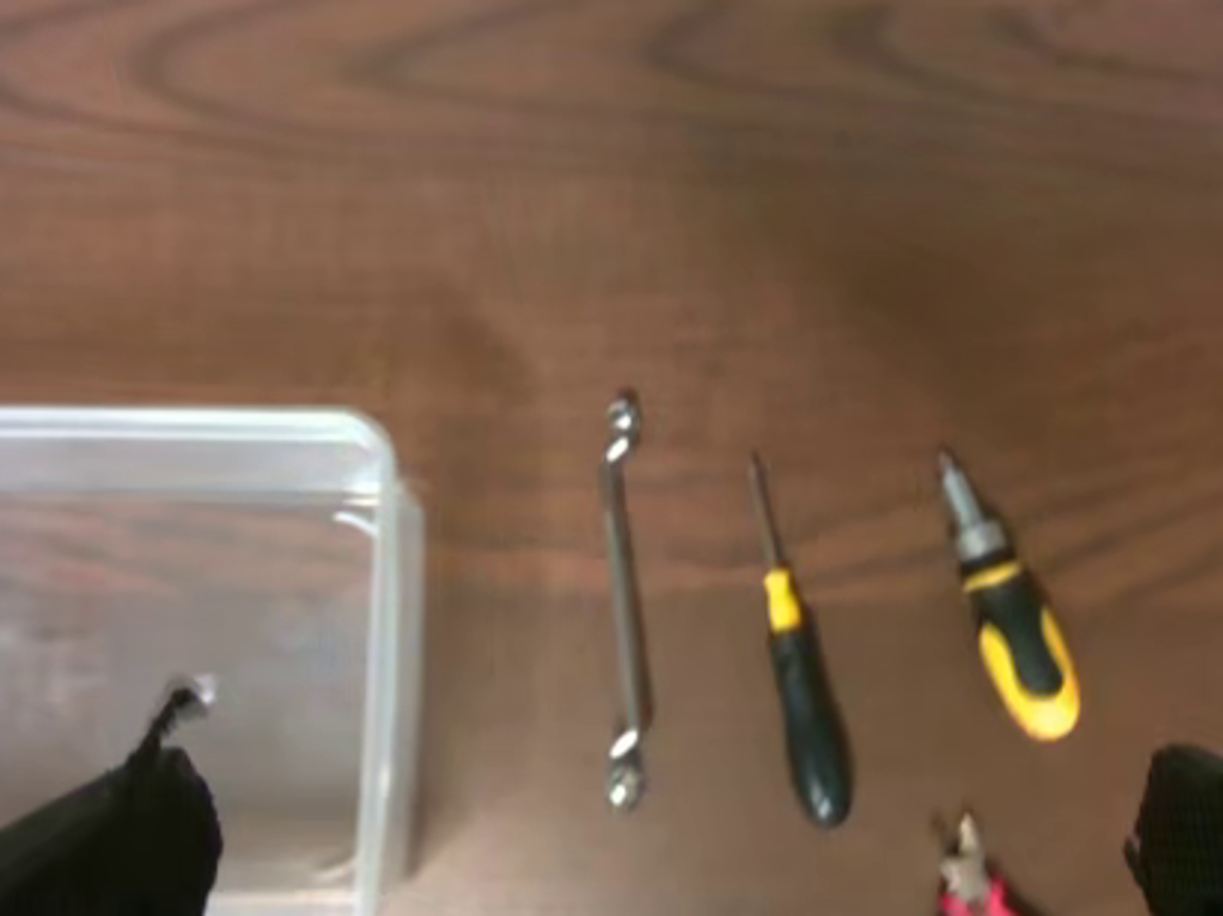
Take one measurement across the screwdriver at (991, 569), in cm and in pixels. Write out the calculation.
Real size ≈ 12.5 cm
Endpoints: (943, 449), (1058, 737)
Apparent size = sqrt((1058 - 943)^2 + (737 - 449)^2) = 310 px
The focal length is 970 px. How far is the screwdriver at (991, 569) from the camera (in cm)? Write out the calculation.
Distance = focal length * real size / apparent size = 970 * 12.5 / 310 = 39.1 cm
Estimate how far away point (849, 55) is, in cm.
45.7
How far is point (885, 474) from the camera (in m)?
0.416
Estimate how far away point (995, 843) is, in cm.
38.5
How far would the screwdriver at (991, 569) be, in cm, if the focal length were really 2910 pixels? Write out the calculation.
Distance = focal length * real size / apparent size = 2910 * 12.5 / 310 = 117.3 cm
